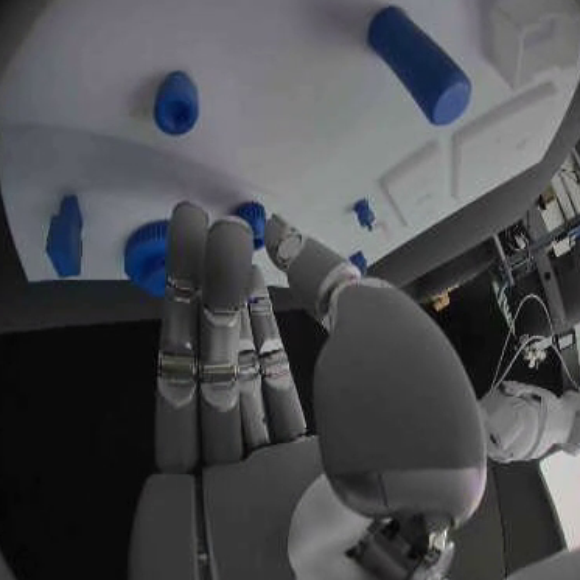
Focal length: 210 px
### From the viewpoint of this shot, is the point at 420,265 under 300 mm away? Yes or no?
No.

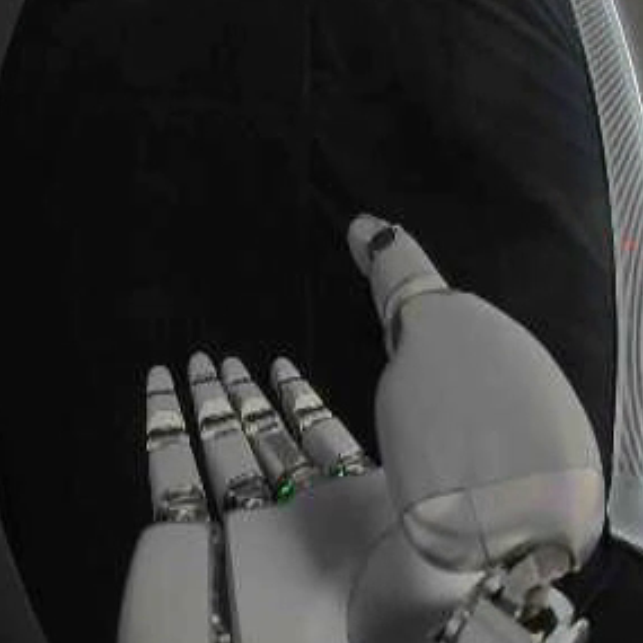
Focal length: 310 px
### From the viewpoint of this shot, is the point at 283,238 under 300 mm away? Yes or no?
No.

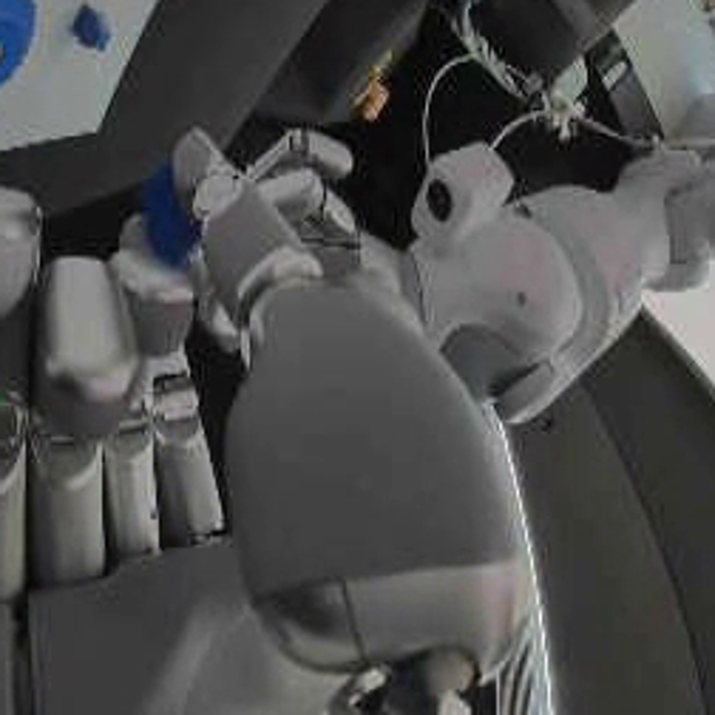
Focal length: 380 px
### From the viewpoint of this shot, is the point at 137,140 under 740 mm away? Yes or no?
Yes.

